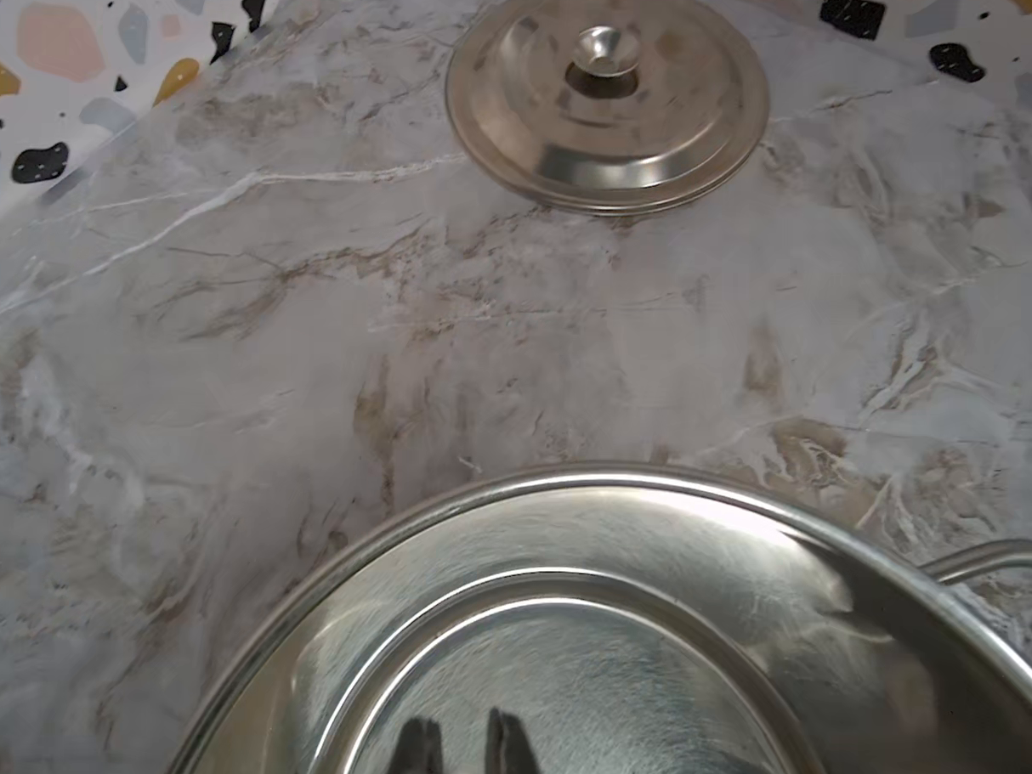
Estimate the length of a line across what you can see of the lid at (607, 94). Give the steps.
True size ~ 25.9 cm
Opposite edges: (449, 69), (765, 120)
Size in pixels = sqrt((765 - 449)**2 + (120 - 69)**2) = 320 px
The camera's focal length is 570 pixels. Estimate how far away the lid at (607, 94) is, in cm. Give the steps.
Depth = focal length * true size / size in pixels = 570 * 25.9 / 320 = 46.1 cm
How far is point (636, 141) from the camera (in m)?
0.44
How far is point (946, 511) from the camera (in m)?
0.34
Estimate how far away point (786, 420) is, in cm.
35.9
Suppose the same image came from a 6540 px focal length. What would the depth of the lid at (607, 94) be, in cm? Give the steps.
Depth = focal length * true size / size in pixels = 6540 * 25.9 / 320 = 529.3 cm
